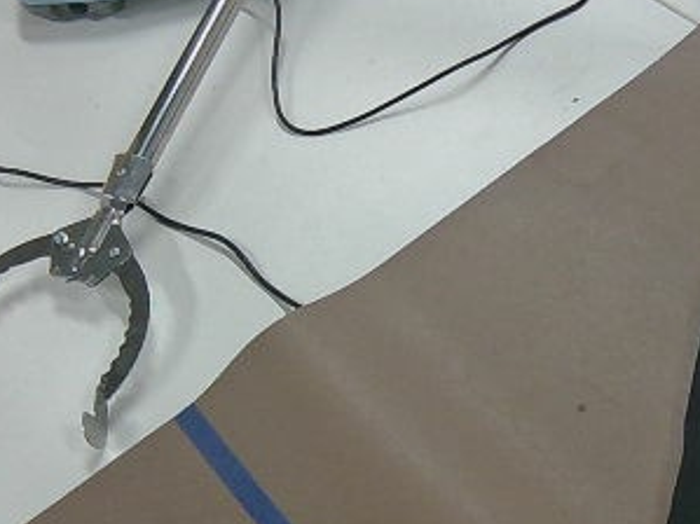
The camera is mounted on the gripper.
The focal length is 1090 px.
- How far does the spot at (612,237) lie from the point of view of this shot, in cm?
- Around 47.2 cm.
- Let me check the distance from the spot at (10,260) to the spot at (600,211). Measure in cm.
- Roughly 35.7 cm.
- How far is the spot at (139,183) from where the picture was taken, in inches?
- It's roughly 26.1 in from the lens.
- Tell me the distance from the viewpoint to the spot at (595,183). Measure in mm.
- 492 mm or so.
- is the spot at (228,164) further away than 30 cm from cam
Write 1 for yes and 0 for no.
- 1
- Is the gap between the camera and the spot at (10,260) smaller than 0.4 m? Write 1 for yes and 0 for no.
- 0
